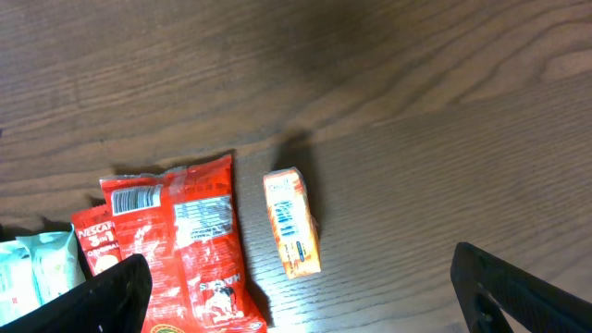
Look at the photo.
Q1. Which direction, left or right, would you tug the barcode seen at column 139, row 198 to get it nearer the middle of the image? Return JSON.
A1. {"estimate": "right"}

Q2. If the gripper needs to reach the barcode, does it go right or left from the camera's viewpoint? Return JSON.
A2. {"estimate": "left"}

